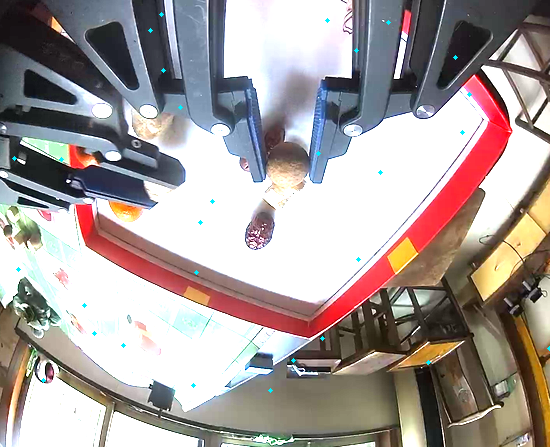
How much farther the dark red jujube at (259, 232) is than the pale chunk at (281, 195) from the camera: 2.9 centimetres.
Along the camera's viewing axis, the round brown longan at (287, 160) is 11.0 centimetres out.
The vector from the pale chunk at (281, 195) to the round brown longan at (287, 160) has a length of 2.9 centimetres.
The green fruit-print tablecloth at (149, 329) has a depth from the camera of 31.5 centimetres.
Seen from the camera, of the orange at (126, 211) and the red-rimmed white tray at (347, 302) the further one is the red-rimmed white tray.
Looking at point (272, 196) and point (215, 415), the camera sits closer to point (272, 196).
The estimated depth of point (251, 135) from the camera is 8.8 centimetres.
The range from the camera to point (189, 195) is 17.1 centimetres.
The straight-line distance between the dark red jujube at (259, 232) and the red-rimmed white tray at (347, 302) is 10.6 centimetres.
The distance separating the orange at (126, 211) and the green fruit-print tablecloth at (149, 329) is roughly 25.5 centimetres.
